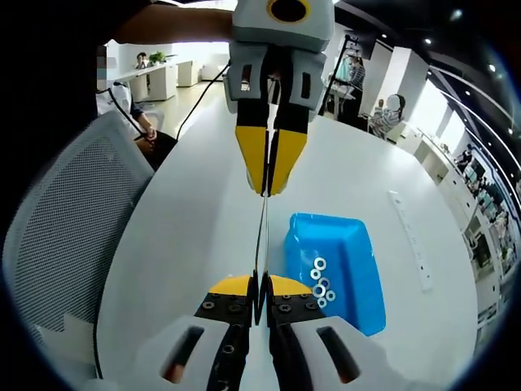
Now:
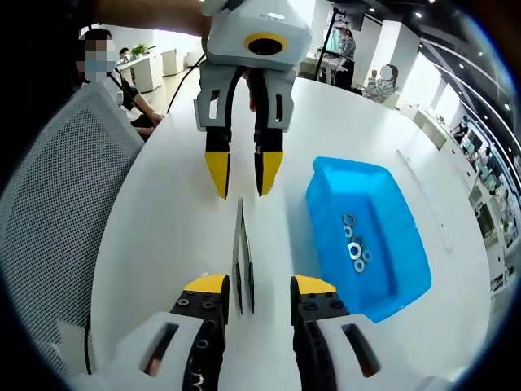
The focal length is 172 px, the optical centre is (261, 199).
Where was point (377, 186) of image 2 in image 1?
[350, 236]
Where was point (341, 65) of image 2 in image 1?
[349, 93]
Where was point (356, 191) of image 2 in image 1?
[331, 238]
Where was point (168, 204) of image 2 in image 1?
[172, 236]
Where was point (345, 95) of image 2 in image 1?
[346, 131]
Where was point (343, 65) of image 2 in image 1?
[352, 93]
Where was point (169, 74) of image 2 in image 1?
[183, 85]
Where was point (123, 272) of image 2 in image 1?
[133, 285]
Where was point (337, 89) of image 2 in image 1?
[340, 124]
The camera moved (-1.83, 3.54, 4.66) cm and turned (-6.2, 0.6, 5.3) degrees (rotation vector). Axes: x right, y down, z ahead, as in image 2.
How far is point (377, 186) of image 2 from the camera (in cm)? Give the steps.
In image 1: (350, 236)
Lens distortion: too large to triangulate
Depth ≈ 20.1 cm
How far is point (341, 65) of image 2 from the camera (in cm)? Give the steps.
In image 1: (349, 93)
Lens distortion: too large to triangulate
Depth ≈ 146.7 cm
